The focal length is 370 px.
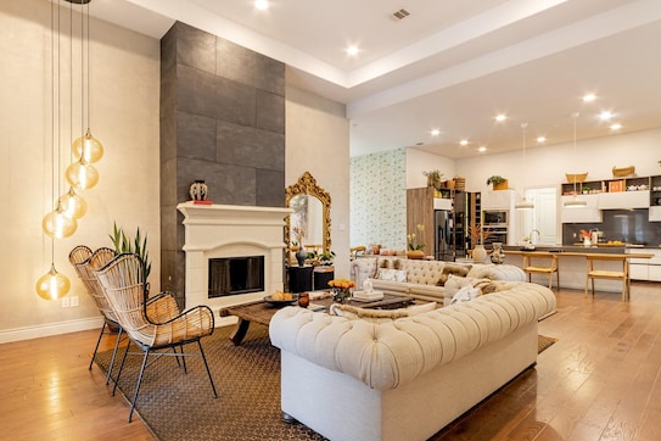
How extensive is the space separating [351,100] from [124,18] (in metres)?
4.07

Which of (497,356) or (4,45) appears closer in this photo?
(497,356)

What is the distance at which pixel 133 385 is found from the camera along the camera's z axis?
2707mm

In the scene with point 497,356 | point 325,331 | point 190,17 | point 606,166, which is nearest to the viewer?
point 325,331

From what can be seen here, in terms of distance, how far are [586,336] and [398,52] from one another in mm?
4529

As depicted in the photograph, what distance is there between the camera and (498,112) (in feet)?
23.9

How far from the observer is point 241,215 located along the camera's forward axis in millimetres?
5023

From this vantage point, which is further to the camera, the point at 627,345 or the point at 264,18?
the point at 264,18

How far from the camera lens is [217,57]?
4894mm

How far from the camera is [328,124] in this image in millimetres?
7178

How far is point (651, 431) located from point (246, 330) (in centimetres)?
317

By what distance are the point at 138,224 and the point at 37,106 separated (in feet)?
5.44

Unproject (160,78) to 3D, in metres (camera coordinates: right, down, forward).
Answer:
(-2.29, -1.90, 4.91)

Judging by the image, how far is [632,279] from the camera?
28.1ft

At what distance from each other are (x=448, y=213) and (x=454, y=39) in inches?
229

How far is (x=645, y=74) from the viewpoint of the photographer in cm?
559

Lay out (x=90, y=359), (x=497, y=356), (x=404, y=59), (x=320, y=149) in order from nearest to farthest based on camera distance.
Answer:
(x=497, y=356) < (x=90, y=359) < (x=404, y=59) < (x=320, y=149)

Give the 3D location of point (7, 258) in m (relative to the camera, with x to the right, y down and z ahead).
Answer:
(-3.42, 0.41, 3.75)

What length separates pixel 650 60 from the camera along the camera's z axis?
16.7ft

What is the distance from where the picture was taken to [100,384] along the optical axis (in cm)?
275

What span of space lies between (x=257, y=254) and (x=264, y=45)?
302 cm

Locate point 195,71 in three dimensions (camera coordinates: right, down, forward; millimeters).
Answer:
(-1726, -1891, 4681)

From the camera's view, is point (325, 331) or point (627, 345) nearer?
point (325, 331)
